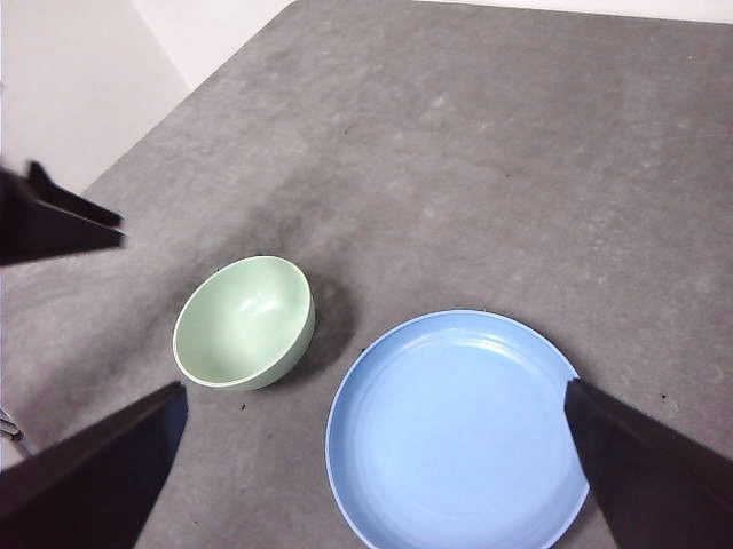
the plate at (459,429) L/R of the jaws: Right
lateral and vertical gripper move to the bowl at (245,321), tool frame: Left by 13.4cm, down by 16.8cm
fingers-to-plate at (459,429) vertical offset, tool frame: Down by 18.9cm
